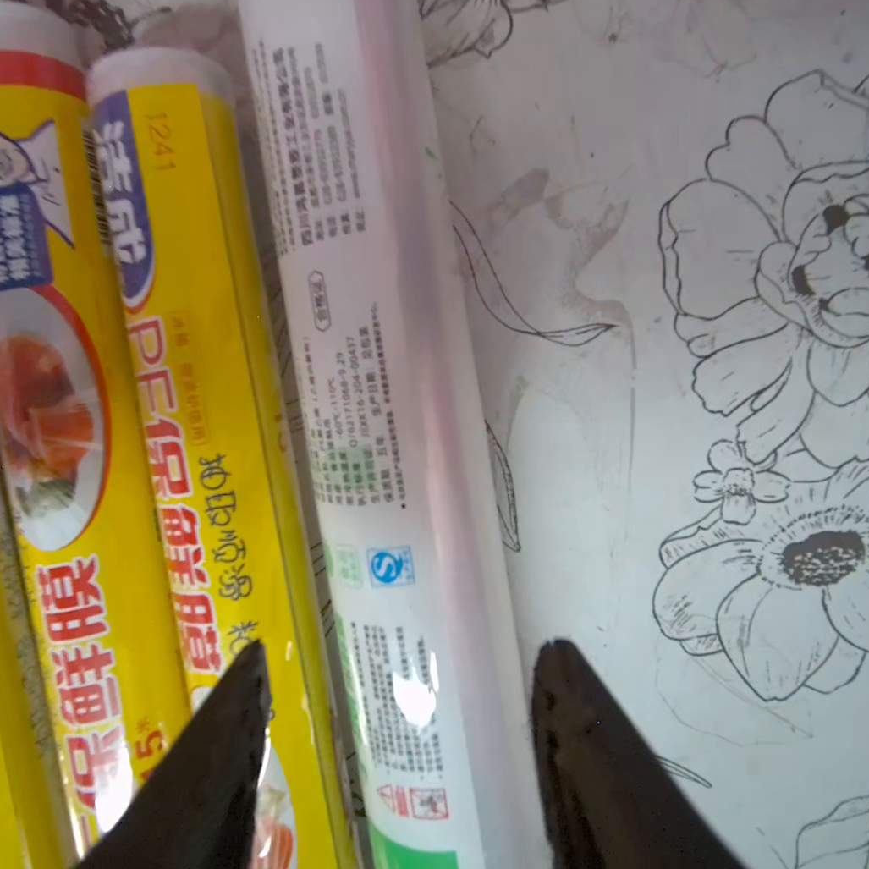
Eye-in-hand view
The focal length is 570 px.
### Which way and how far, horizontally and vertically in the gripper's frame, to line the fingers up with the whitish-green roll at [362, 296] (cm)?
left by 1.2 cm, up by 3.7 cm

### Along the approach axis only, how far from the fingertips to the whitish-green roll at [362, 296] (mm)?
about 67 mm

